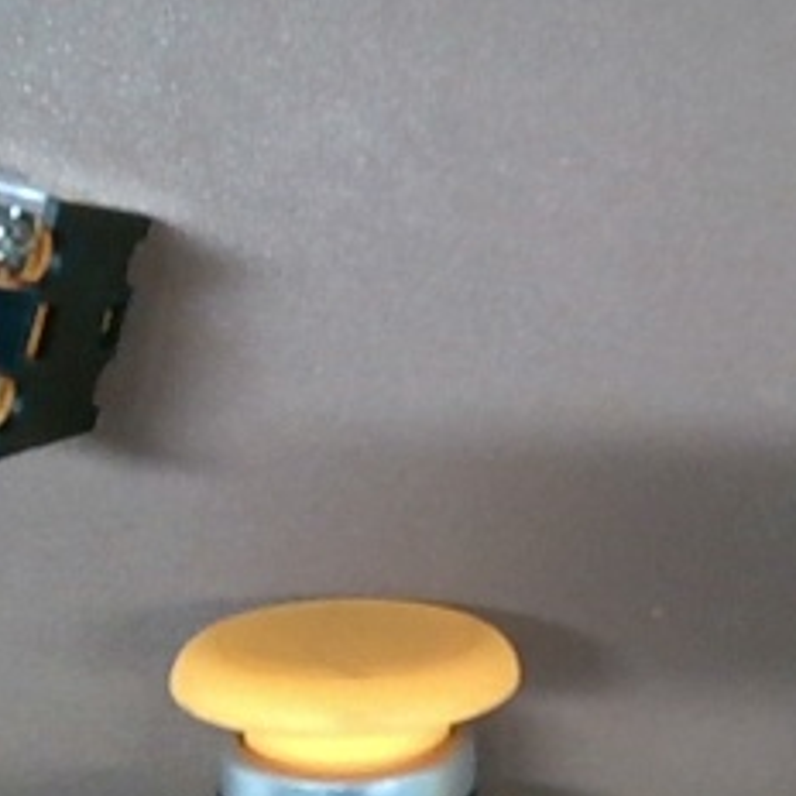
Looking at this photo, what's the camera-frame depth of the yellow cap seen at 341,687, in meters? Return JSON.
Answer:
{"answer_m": 0.145}
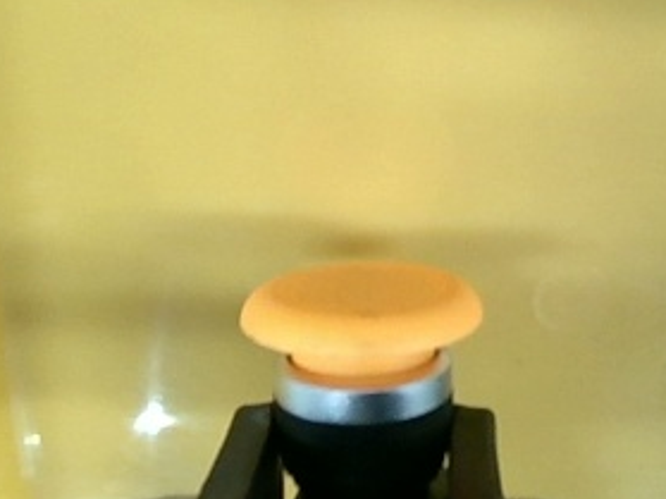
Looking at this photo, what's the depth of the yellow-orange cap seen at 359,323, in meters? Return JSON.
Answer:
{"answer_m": 0.149}
